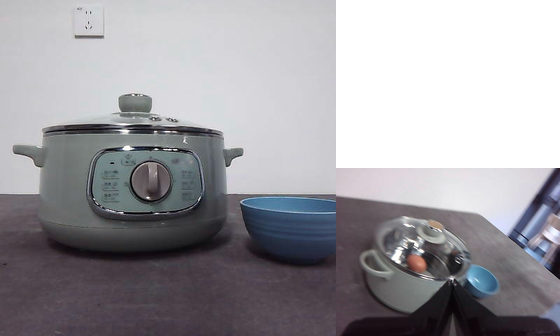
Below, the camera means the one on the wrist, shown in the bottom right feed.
- Compute the norm of the vector from the steamer at 401,284 to pixel 444,203. (Unit: cm) Roughly is fine. Leave out the unit.
= 82
- Compute the norm of the vector from pixel 369,237 to pixel 507,331. (Unit: cm) Roughly is fine. Leave out the unit.
= 59
- Compute the norm of the vector from pixel 412,282 to pixel 364,221. (Unit: cm) Roughly is fine. Leave out the unit.
= 43
- Compute the norm of the vector from pixel 449,191 to pixel 455,283. (Unit: cm) Roughly is fine. Leave out the unit.
= 97
- What's the range from the camera to pixel 444,203 (cm)? Roughly is fine. Leave out the unit.
= 106
- which of the steamer at 401,284 and pixel 369,237 does the camera see from farther away
= pixel 369,237
- Checking: how far is pixel 449,191 from my camera right now (cm)? Roughly is fine. Leave out the unit.
= 101
